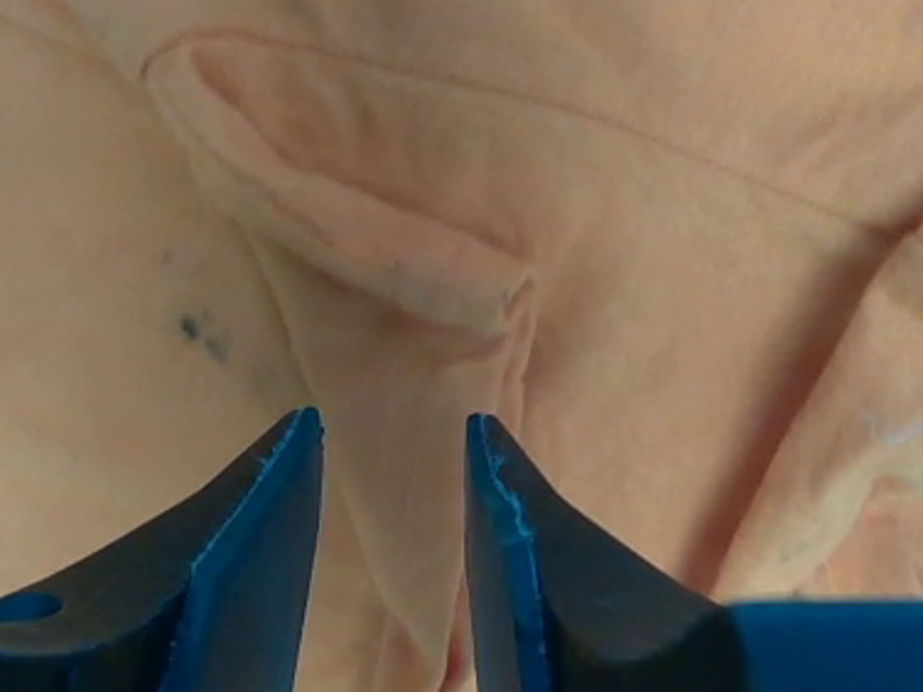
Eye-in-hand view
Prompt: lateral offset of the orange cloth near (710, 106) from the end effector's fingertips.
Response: 5.4 cm right

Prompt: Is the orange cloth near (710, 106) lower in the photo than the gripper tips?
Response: No

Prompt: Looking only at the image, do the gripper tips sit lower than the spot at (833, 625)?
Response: No

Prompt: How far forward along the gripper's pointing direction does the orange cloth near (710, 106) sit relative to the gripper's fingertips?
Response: Around 5.3 cm

